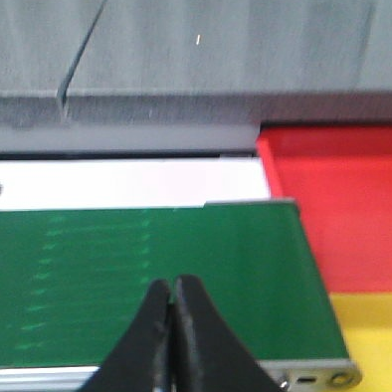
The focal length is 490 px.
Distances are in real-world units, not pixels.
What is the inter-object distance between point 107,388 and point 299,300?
27.8cm

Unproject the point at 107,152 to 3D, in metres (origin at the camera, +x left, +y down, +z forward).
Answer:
(0.107, -0.052, 0.581)

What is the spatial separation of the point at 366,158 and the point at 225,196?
183 millimetres

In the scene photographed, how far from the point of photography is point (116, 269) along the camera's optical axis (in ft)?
1.15

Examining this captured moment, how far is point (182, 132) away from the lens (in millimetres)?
566

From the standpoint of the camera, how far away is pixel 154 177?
21.94 inches

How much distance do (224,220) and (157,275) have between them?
0.252ft

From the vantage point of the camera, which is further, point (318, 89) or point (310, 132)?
point (310, 132)

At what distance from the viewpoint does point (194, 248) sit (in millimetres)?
368

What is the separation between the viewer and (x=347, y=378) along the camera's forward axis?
0.987 feet

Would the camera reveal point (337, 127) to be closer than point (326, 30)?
Yes

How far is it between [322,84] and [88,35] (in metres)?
0.32

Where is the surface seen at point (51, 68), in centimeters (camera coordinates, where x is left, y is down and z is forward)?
(17.0, -15.1, 56.7)

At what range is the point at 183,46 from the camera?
630mm

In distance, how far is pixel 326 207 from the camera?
0.52 meters

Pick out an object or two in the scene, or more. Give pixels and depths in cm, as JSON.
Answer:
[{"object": "red plastic tray", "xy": [373, 204], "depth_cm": 52.3}]

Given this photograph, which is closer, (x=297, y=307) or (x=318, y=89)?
(x=297, y=307)

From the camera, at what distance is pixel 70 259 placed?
14.07 inches
